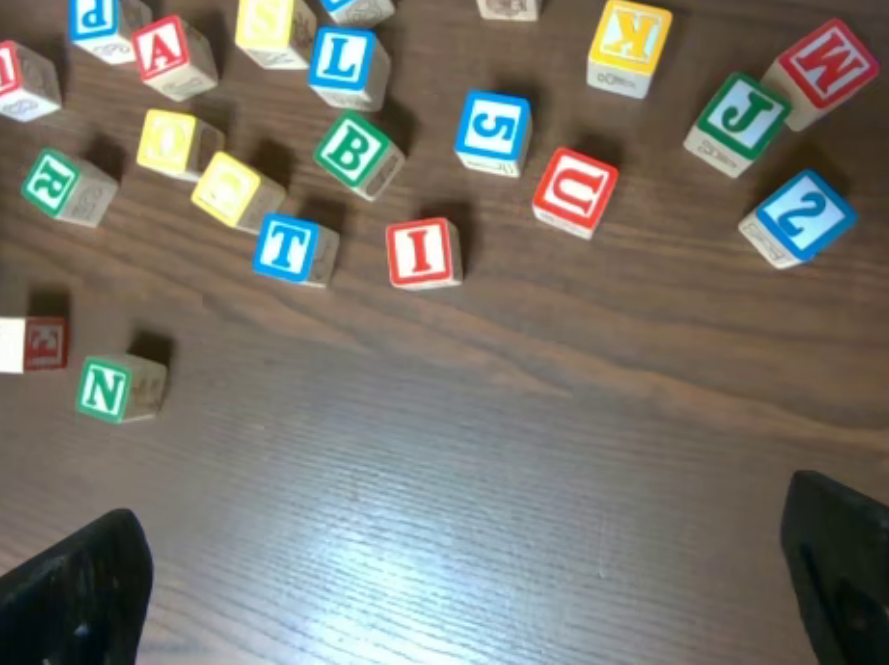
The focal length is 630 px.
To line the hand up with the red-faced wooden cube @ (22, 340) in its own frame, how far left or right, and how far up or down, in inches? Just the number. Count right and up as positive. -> -9.2, -3.3
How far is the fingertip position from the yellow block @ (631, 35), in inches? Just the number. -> 10.1
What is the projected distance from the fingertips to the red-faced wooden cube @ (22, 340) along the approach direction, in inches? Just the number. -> 9.1
